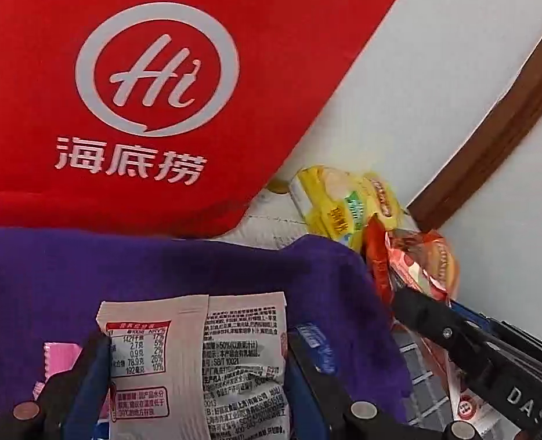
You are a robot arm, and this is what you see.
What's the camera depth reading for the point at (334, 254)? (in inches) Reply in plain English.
The camera is separated from the point at (334, 254) by 13.5 inches.
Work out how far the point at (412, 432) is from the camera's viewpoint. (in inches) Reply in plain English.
In camera coordinates, the point at (412, 432) has a depth of 2.9 inches.
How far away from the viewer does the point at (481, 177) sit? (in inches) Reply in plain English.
The estimated depth of the point at (481, 177) from the camera is 23.0 inches.
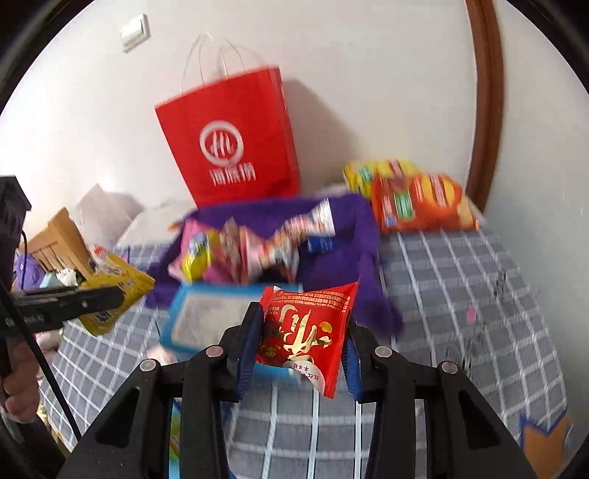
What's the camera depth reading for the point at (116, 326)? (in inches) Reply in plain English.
The camera is separated from the point at (116, 326) by 11.2 inches.
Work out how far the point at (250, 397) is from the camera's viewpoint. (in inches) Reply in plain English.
In camera coordinates, the point at (250, 397) has a depth of 8.0 inches.
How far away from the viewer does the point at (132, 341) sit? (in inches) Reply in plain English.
The estimated depth of the point at (132, 341) from the camera is 10.4 inches.
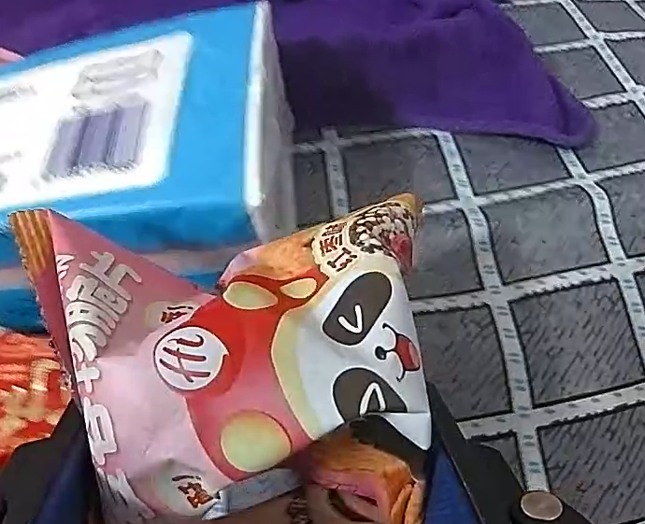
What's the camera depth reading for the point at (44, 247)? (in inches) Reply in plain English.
The camera is separated from the point at (44, 247) by 4.1 inches.
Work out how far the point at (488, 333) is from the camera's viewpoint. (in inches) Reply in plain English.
In camera coordinates, the point at (488, 333) has a depth of 6.3 inches.
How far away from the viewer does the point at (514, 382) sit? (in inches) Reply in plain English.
The estimated depth of the point at (514, 382) from the camera is 5.9 inches.
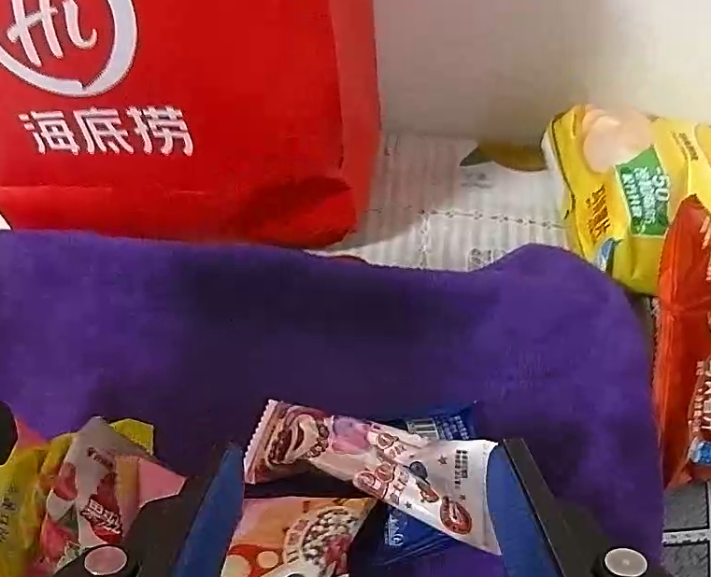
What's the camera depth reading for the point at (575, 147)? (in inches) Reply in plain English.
The camera is separated from the point at (575, 147) by 10.9 inches.
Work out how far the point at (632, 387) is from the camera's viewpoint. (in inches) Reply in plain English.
In camera coordinates, the point at (632, 387) has a depth of 8.0 inches.
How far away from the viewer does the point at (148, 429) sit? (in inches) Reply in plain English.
The estimated depth of the point at (148, 429) from the camera is 9.3 inches.
